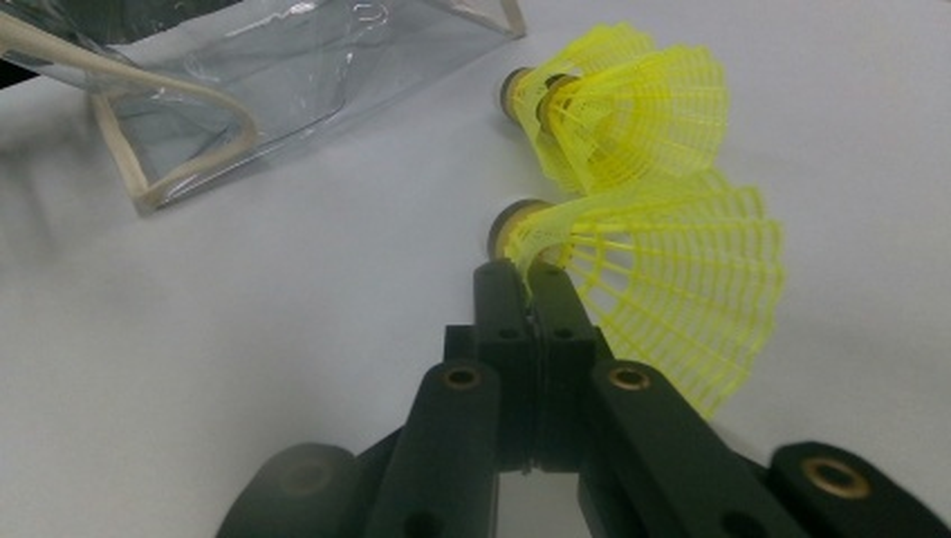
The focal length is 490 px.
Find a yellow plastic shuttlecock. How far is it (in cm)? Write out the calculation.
Location: (651, 131)
Edges: (522, 126), (722, 83)
Span in pixels = sqrt((722 - 522)**2 + (126 - 83)**2) = 205 px
Physical span ~ 7.6 cm
Depth = focal length * physical span / span in pixels = 490 * 7.6 / 205 = 18.2 cm
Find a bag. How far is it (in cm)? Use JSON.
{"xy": [259, 72], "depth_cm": 33.7}
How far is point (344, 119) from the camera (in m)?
0.28
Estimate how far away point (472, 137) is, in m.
0.25
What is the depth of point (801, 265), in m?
0.17
